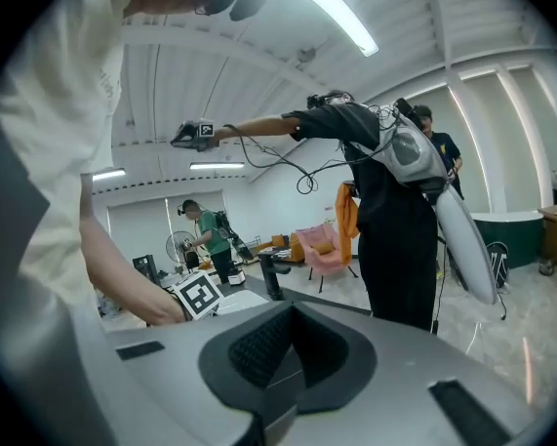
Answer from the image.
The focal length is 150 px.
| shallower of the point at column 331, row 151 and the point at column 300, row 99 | The point at column 300, row 99 |
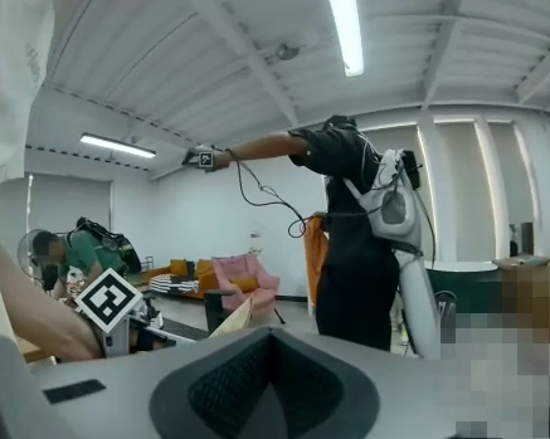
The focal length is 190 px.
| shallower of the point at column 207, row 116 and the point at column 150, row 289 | The point at column 207, row 116 |
